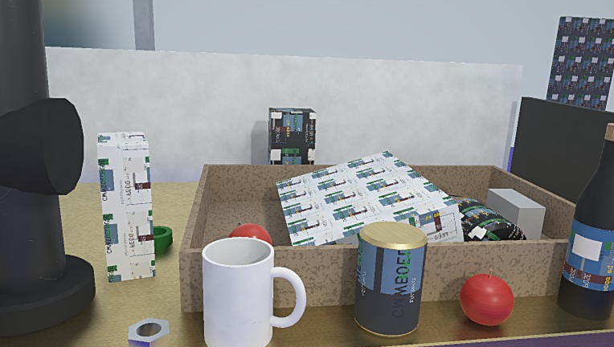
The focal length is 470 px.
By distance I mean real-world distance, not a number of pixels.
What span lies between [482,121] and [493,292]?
76.0 centimetres

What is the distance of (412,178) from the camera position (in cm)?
71.1

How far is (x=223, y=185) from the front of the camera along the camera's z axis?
0.912 m

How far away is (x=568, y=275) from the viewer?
56.7 cm

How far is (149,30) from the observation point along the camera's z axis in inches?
96.85

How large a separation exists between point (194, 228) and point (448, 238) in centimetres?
32.6

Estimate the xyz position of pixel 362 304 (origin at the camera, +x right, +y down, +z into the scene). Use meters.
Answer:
(0.061, 0.144, 0.515)

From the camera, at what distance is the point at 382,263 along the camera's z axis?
1.596ft

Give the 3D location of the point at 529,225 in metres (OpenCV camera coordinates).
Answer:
(0.370, 0.086, 0.777)

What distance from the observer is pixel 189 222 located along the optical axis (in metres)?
0.612

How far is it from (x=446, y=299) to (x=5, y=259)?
1.652 ft

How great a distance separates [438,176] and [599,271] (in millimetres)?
448

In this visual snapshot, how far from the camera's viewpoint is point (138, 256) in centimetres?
61.0

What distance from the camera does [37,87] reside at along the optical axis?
480 mm

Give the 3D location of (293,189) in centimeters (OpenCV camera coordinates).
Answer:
(-2.3, 2.7, 80.7)

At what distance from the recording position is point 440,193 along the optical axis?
0.632 metres

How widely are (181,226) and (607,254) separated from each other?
0.615 m
